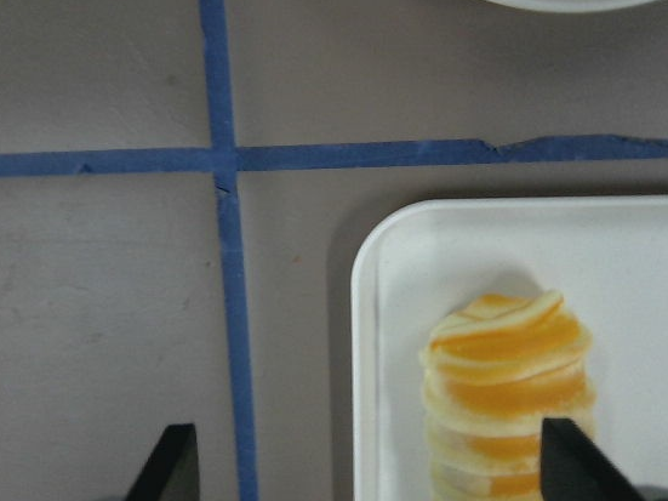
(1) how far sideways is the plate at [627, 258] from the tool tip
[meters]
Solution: right: 0.113
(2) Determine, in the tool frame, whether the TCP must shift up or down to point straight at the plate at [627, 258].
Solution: up
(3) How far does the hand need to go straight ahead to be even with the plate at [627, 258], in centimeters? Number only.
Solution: 7.8
